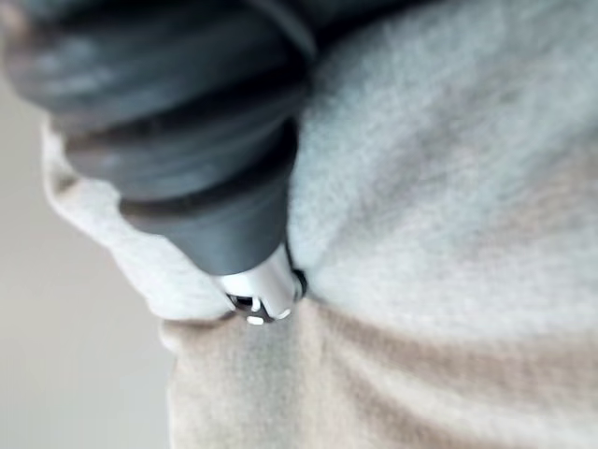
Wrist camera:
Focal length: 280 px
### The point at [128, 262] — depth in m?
0.096

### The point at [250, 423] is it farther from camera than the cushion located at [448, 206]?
yes

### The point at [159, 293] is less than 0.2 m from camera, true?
yes

